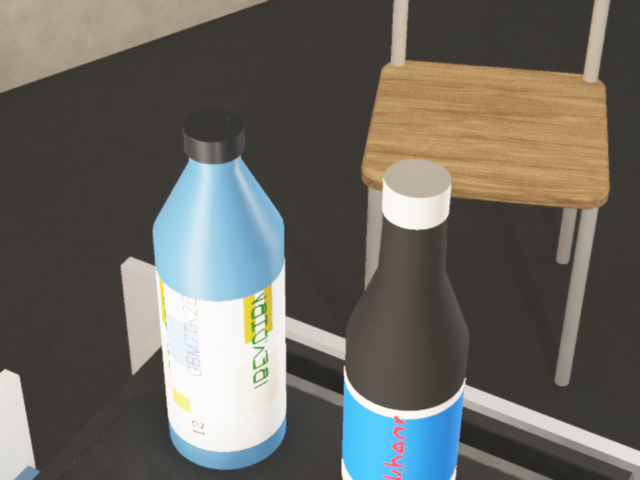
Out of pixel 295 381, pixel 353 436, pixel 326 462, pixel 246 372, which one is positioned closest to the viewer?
pixel 353 436

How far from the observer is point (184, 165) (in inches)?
127.06

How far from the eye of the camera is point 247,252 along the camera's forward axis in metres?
0.69

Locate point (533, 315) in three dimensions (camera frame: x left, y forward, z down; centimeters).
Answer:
(-44.2, 281.5, 15.6)

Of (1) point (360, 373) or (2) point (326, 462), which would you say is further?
(2) point (326, 462)

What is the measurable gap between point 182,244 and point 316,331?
2.975ft

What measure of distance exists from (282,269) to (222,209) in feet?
0.19

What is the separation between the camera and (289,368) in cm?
88.3

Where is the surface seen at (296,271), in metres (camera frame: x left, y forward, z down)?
(0.051, 2.921, 0.068)

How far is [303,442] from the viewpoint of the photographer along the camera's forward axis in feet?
2.60

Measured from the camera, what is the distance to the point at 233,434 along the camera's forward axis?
0.76 meters

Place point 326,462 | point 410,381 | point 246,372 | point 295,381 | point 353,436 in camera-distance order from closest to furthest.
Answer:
point 410,381, point 353,436, point 246,372, point 326,462, point 295,381

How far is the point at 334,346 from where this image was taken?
1.56m

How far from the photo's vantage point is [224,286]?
69.1 centimetres

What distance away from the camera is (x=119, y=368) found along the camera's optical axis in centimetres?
268.1

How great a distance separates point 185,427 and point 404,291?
19.9 centimetres

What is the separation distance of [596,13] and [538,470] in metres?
1.89

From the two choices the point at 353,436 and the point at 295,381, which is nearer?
the point at 353,436

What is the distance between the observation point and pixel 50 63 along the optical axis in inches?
138.65

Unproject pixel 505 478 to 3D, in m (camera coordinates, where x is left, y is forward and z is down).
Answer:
(-0.105, 0.771, 0.135)

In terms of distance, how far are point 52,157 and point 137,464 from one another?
2.55 meters

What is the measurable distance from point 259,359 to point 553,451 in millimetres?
197
